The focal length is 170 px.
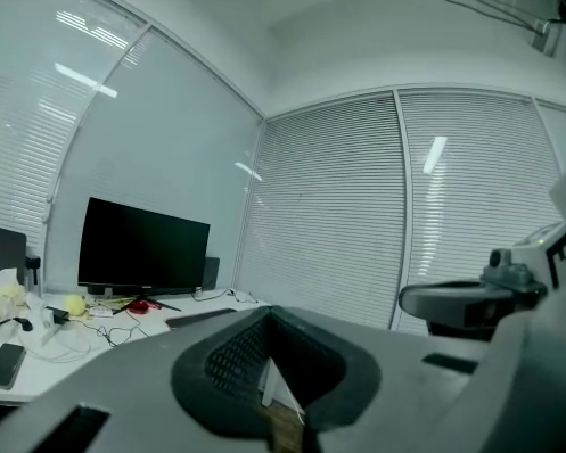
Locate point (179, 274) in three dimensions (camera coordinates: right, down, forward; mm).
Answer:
(-533, 256, 783)

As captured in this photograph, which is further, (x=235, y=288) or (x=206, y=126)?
(x=235, y=288)

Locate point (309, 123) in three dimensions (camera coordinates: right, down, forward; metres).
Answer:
(0.230, -0.850, 1.297)

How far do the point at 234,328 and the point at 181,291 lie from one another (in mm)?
1107

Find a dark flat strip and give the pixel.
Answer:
(201, 316)

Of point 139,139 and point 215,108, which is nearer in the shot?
point 139,139

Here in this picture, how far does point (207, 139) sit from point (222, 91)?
0.463 metres

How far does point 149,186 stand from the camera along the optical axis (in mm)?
766

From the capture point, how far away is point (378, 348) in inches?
2.02

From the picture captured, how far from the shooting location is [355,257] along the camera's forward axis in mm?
991

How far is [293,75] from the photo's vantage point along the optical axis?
57.74 inches

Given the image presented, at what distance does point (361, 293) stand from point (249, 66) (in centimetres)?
209.9

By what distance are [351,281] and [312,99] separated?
58.79 inches

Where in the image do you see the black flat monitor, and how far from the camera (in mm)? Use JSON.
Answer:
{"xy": [141, 246], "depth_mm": 626}

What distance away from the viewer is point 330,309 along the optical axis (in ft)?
3.285

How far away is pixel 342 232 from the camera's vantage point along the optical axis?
105.5 cm

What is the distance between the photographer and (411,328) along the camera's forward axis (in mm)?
770

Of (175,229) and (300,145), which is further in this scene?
(300,145)

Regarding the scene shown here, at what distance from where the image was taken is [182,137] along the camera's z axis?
890 mm
